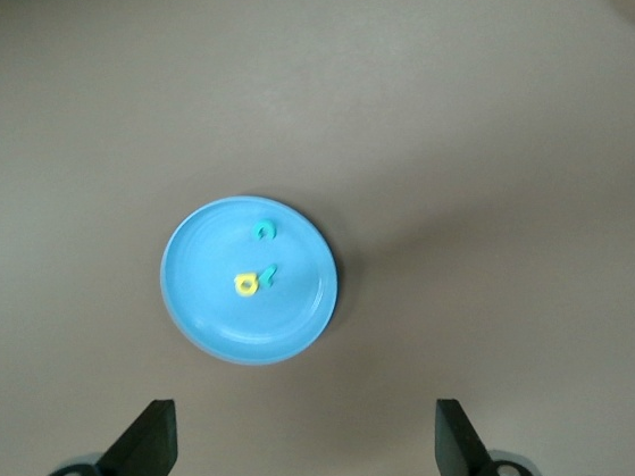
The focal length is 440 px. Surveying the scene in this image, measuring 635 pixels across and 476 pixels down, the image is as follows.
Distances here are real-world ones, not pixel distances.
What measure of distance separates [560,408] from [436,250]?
261 millimetres

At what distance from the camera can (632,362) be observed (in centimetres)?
50.6

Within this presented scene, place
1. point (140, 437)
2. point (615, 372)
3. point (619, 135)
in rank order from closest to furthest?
point (140, 437) < point (619, 135) < point (615, 372)

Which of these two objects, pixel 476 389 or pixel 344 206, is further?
pixel 476 389

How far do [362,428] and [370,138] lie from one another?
0.362m

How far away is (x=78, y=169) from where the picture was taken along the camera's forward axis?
502mm

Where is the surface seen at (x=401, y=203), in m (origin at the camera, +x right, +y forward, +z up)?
(0.093, 0.481, 0.037)

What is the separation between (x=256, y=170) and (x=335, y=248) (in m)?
0.123

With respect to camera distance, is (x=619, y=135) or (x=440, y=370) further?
(x=440, y=370)

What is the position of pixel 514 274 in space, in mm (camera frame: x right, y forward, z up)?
(224, 491, -41)

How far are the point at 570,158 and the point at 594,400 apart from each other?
301 millimetres

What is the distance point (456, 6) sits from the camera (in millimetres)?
428

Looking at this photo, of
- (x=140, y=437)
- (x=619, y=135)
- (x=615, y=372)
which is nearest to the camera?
(x=140, y=437)

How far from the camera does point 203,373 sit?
0.555 meters

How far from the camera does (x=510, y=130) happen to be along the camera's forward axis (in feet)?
1.486

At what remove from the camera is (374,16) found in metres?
0.437

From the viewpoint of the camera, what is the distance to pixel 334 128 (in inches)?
18.42

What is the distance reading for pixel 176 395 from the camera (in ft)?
1.859

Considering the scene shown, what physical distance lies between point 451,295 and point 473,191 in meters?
0.123

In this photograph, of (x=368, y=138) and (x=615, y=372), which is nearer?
(x=368, y=138)

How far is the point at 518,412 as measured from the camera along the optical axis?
53.5 cm

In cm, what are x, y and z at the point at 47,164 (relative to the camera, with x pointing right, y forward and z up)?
(-30.3, 50.3, 8.3)

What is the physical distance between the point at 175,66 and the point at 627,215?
0.511 m
